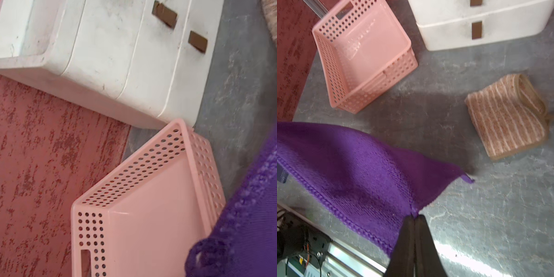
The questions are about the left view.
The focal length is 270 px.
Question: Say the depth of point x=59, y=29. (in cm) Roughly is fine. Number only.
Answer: 35

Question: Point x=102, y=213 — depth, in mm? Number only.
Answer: 616

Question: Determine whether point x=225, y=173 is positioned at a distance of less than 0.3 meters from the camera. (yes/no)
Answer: No

